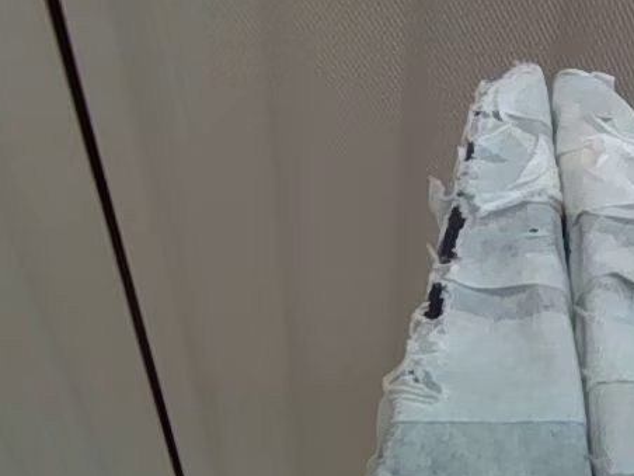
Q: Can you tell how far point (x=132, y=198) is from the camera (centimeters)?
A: 34.6 centimeters
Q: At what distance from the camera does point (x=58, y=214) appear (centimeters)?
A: 36.0 centimeters
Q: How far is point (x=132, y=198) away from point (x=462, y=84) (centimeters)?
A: 13.2 centimeters
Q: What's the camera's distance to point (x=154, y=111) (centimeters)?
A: 31.1 centimeters
